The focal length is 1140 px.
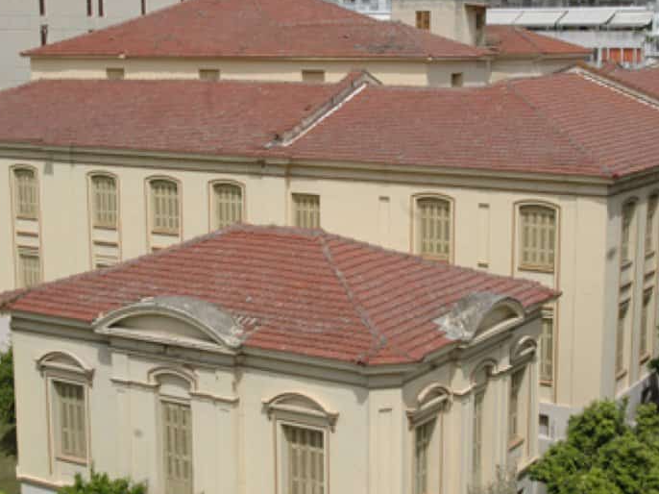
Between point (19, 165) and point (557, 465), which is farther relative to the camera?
point (19, 165)

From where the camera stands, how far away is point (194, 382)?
77.3 feet

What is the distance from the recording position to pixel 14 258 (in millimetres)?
41905

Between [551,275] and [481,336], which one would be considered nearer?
[481,336]

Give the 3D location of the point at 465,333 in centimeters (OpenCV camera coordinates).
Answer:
(279, 178, 2334)

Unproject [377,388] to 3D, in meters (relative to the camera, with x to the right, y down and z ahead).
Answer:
(0.91, 2.71, 21.81)

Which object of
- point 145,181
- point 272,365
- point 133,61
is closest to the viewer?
point 272,365

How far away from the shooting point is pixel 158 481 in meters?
24.6

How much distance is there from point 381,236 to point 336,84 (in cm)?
771

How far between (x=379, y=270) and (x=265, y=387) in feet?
14.3

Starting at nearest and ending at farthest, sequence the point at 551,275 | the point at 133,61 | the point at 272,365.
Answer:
1. the point at 272,365
2. the point at 551,275
3. the point at 133,61

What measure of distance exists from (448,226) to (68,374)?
40.5 ft

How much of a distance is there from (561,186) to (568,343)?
14.3ft

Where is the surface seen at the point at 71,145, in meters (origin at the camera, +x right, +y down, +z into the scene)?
(-8.95, -3.52, 39.88)

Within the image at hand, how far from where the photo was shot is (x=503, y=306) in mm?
24884

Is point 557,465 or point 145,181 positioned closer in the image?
point 557,465

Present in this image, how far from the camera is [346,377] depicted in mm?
21962

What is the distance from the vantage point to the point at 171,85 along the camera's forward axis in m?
43.5

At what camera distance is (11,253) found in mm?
41972

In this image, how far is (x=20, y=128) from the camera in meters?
42.0

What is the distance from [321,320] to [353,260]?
2.88 m

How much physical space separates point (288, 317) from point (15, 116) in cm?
2356

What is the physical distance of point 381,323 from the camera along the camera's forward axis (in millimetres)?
23049
